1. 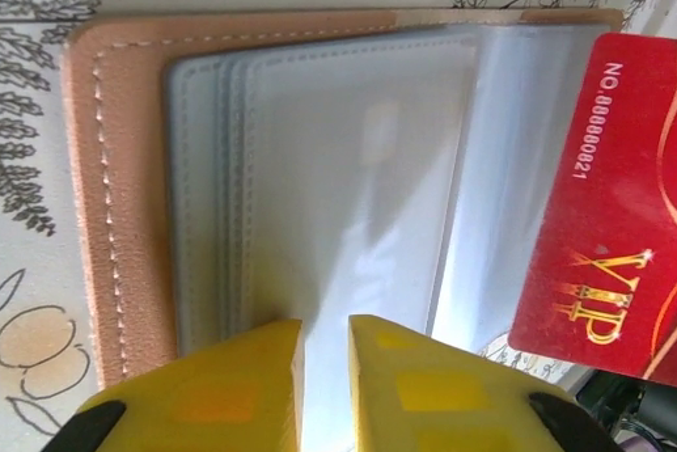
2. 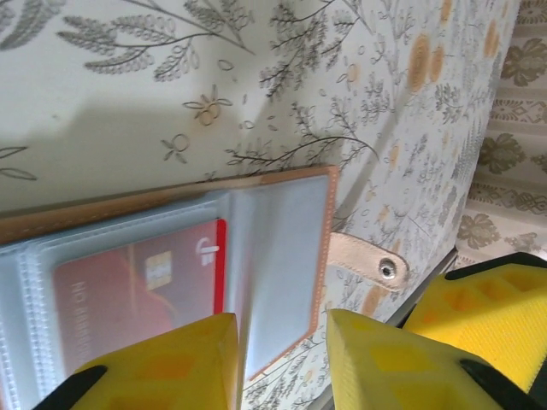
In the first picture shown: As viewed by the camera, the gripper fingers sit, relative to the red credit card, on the left.
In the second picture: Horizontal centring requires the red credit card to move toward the right.
